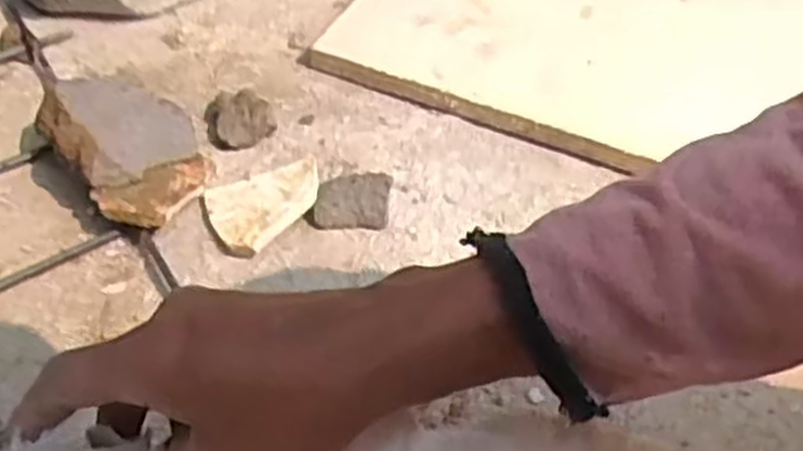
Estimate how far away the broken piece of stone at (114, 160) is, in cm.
56.4
